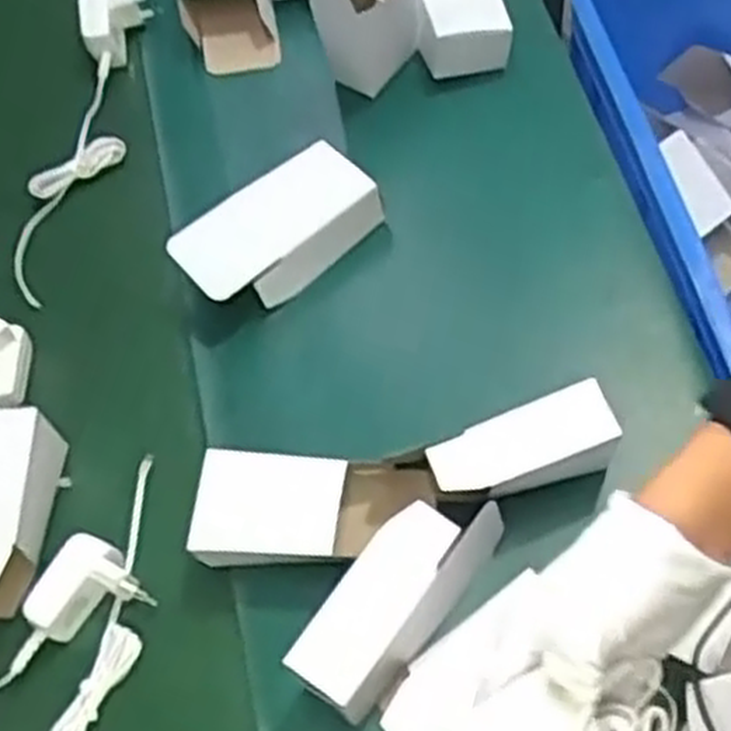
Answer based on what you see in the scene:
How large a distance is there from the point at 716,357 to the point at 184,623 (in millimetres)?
394

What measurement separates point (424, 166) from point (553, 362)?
22.1 cm

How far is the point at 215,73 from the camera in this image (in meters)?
0.886

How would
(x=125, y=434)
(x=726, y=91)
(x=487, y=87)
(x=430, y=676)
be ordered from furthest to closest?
1. (x=726, y=91)
2. (x=487, y=87)
3. (x=125, y=434)
4. (x=430, y=676)

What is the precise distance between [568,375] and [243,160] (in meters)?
0.348

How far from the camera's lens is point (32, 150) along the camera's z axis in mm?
867

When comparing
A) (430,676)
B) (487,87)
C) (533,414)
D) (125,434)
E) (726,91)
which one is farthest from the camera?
(726,91)

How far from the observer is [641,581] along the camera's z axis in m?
0.377

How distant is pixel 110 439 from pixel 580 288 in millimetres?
414

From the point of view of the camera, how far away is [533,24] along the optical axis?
839mm

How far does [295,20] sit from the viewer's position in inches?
34.52

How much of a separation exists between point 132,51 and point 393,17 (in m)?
0.259

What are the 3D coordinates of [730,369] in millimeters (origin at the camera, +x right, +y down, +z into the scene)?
(250, 3, 661)

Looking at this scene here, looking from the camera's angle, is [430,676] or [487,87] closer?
[430,676]

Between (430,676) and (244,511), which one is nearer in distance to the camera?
(430,676)

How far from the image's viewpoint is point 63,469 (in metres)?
0.720

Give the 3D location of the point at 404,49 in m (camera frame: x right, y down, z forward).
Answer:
(0.032, -0.246, 0.777)

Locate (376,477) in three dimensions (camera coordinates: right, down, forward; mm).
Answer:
(10, 73, 674)

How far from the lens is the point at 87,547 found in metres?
0.660

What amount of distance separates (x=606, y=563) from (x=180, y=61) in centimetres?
65.4

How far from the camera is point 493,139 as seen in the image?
33.26 inches

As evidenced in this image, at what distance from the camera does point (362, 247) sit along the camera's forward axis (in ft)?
2.560

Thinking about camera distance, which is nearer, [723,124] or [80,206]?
[80,206]
